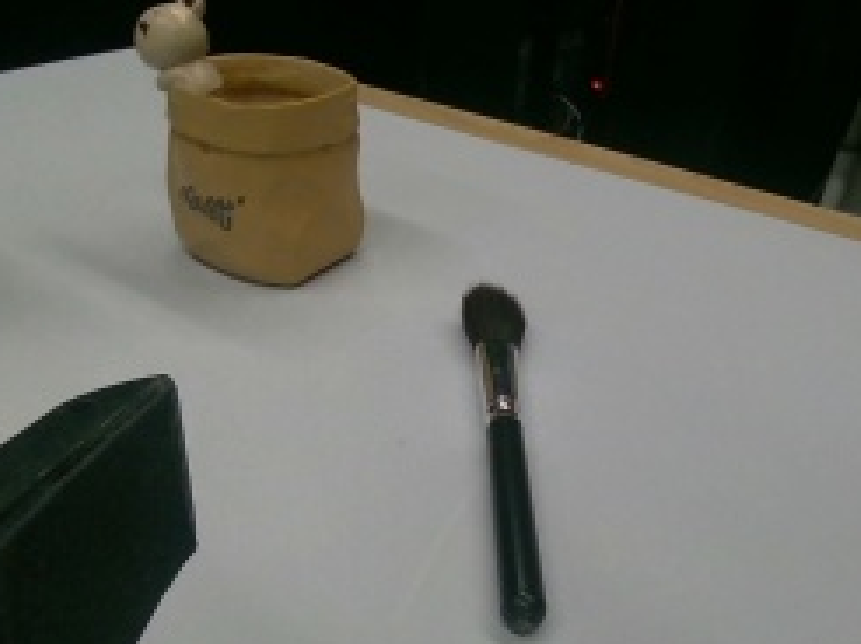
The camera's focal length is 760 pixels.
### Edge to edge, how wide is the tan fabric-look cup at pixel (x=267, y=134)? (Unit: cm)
7.5cm

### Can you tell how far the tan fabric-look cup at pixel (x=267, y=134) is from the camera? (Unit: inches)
11.2in

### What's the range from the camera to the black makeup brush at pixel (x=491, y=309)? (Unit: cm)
28.7cm

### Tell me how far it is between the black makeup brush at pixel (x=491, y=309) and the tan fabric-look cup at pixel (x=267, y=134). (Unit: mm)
106mm

